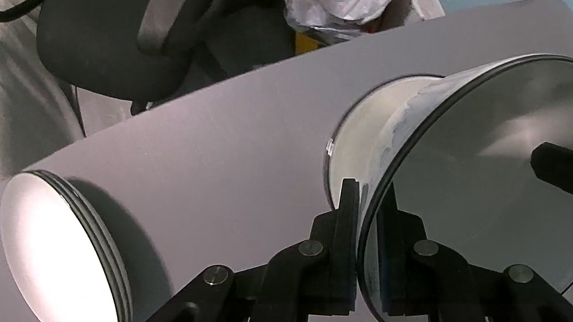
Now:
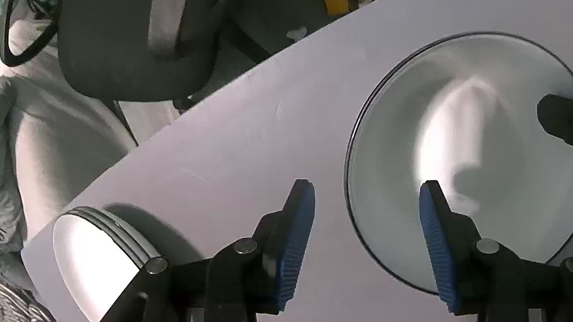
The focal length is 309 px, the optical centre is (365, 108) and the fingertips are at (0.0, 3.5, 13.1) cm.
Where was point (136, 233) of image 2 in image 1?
[91, 207]
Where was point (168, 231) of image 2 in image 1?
[122, 213]
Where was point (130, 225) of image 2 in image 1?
[86, 199]
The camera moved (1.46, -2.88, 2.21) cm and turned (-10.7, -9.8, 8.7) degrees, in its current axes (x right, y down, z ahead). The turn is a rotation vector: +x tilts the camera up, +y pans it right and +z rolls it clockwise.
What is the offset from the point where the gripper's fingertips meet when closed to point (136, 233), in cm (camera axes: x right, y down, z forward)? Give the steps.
Same point in image 1: (91, 207)
Lens distortion: too large to triangulate
Depth by eye ≈ 18.6 cm
Right of the camera ≈ -18.7 cm
Down from the camera ≈ 10.2 cm
From the fingertips = (right, down, depth) - fingertips = (-18.7, 10.2, 18.6) - (0.0, 3.5, 13.1) = (-18.7, 6.7, 5.5) cm
Would closing now pinch that exact spot? no
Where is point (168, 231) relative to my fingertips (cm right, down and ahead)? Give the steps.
Same point in image 1: (122, 213)
Lens distortion: too large to triangulate
Depth by eye ≈ 20.9 cm
Right of the camera ≈ -16.8 cm
Down from the camera ≈ 10.6 cm
From the fingertips = (right, down, depth) - fingertips = (-16.8, 10.6, 20.9) - (0.0, 3.5, 13.1) = (-16.8, 7.1, 7.8) cm
Would closing now pinch that exact spot? no
